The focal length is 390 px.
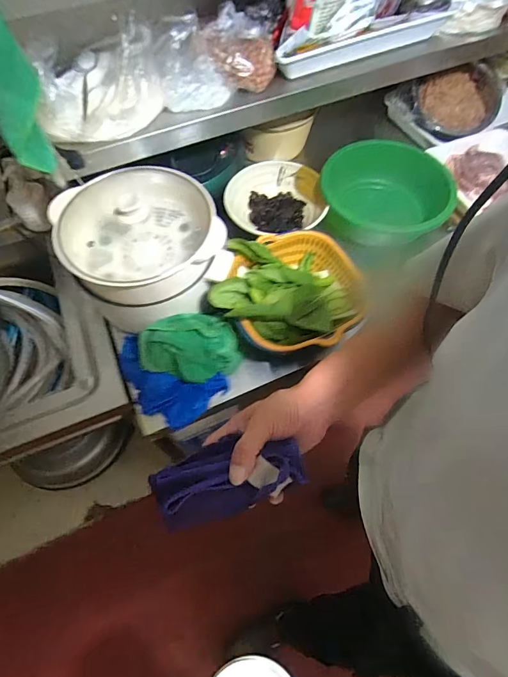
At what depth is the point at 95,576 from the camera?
121.0 cm

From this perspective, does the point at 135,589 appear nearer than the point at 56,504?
Yes

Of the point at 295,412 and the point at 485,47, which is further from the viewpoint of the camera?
the point at 485,47

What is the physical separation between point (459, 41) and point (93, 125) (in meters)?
0.77

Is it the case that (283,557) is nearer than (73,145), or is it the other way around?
(73,145)

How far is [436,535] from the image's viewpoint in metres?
0.32

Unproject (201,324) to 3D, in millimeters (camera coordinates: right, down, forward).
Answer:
(-89, -24, 666)

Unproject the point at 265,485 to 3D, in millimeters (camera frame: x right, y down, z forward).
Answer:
(12, 144, 379)

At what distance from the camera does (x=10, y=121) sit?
52.6 centimetres

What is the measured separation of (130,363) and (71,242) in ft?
0.79

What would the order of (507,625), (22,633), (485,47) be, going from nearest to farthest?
(507,625) < (485,47) < (22,633)

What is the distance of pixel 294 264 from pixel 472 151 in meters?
0.50

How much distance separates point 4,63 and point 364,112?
0.85 metres

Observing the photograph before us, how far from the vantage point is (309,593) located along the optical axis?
131.2 centimetres

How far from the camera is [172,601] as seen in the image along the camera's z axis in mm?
1238

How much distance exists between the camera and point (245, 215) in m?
0.87

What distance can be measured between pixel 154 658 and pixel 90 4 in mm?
1543

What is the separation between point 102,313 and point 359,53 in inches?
27.81

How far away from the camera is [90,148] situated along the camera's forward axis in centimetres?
65.5

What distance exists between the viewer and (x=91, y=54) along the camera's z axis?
710mm

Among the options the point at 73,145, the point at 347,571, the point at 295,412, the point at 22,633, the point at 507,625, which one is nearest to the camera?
the point at 507,625

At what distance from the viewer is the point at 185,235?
72.5cm

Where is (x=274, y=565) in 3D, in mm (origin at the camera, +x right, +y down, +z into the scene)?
(70, 790, 1352)
